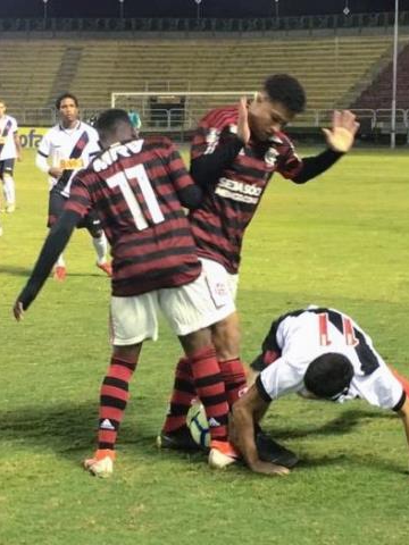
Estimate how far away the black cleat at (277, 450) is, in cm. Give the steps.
Endpoints: (255, 432), (297, 463)
Real span ≈ 27.6 cm
Span in pixels = √((297 − 255)² + (463 − 432)²) = 52 px
Focal length ≈ 1050 px
Depth = focal length × real span ÷ span in pixels = 1050 × 27.6 ÷ 52 = 557.3 cm
